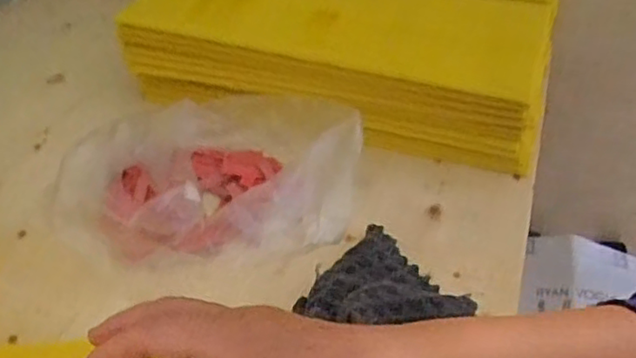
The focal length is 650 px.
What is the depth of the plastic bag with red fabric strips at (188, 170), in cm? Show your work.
Edges: (54, 192), (358, 166)
Real size ≈ 23.1 cm
Size in the image = √((358 - 54)² + (192 - 166)²) = 305 px
Distance from the camera = focal length · real size / size in the image = 650 · 23.1 / 305 = 49.2 cm
